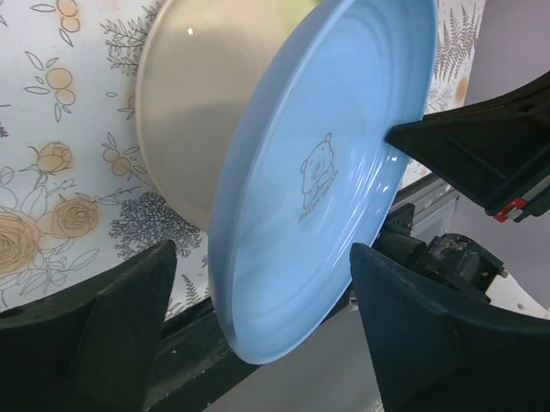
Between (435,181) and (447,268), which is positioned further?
(435,181)

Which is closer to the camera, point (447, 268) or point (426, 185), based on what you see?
point (447, 268)

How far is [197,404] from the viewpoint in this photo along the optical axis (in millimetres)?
355

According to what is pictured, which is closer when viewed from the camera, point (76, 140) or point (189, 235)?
point (76, 140)

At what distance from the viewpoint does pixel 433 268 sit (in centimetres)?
40.6

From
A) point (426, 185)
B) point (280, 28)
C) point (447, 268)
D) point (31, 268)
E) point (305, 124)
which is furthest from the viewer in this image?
point (426, 185)

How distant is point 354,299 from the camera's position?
0.528 metres

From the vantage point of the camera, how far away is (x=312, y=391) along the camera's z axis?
1.761 feet

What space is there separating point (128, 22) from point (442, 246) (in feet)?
1.298

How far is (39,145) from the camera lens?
189 millimetres

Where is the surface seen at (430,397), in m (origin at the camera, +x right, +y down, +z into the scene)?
(0.035, 0.043, 0.078)

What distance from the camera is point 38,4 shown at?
0.558ft

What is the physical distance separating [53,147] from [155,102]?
2.67 inches

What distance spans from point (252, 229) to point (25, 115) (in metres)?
0.138

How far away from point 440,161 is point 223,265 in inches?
7.50

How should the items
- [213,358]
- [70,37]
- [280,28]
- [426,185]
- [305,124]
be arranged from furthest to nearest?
[426,185] > [213,358] > [280,28] > [70,37] > [305,124]

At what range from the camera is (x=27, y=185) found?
19.1cm

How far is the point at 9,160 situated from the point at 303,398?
499 mm

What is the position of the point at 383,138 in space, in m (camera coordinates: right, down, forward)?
(0.077, -0.048, 0.249)

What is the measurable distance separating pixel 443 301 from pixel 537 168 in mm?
180

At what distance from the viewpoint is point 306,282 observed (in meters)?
0.226

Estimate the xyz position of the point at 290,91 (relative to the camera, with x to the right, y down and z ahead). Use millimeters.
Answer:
(5, -34, 103)

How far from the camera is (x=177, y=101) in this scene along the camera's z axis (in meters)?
0.237
